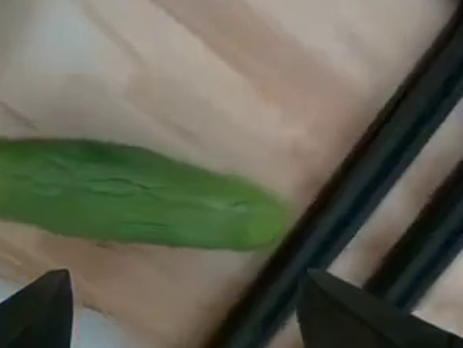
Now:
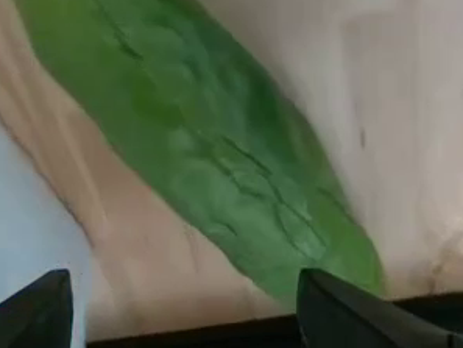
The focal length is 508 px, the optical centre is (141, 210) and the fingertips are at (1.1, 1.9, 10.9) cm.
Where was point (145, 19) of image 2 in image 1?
[16, 160]
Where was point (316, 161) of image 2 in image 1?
[156, 160]
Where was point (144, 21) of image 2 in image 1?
[15, 161]
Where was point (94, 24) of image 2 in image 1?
[0, 181]
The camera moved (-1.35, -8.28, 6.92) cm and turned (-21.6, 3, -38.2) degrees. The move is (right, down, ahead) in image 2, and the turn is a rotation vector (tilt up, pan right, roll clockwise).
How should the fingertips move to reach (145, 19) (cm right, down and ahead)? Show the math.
In image 1: (16, 160)
Lens distortion: small
Without the rotation = (16, 160) rotated by (21.6, -3, 38.2) degrees = (105, -130)
Parallax in y = -130 − 19 = -149 px
Pixels from centre = -130 − 210 = -340 px
Depth = (focal length × move down − pixels from centre × move ahead) / parallax = (508 × (-8.28) − (-340) × 6.92) / (-149) = (-4206.24 − (-2352.8)) / (-149) = -1853.44 / (-149) = 12.4 cm
Right of the camera = (x − centre x) × depth / focal length = (145 − 141) × 12.4 / 508 = 0.1 cm
Down from the camera = (y − centre y) × depth / focal length = (19 − 210) × 12.4 / 508 = -4.7 cm
Offset = (right, down, depth) − fingertips = (0.1, -4.7, 12.4) − (1.1, 1.9, 10.9) = (-1.0, -6.6, 1.5) cm
Between the fingers? no
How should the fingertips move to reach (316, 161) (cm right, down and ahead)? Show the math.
In image 1: (156, 160)
Lens distortion: small
Without the rotation = (156, 160) rotated by (21.6, -3, 38.2) degrees = (229, -21)
Parallax in y = -21 − 161 = -182 px
Pixels from centre = -21 − 210 = -231 px
Depth = (focal length × move down − pixels from centre × move ahead) / parallax = (508 × (-8.28) − (-231) × 6.92) / (-182) = (-4206.24 − (-1598.52)) / (-182) = -2607.72 / (-182) = 14.3 cm
Right of the camera = (x − centre x) × depth / focal length = (316 − 141) × 14.3 / 508 = 4.9 cm
Down from the camera = (y − centre y) × depth / focal length = (161 − 210) × 14.3 / 508 = -1.4 cm
Offset = (right, down, depth) − fingertips = (4.9, -1.4, 14.3) − (1.1, 1.9, 10.9) = (3.8, -3.3, 3.4) cm
Between the fingers? no
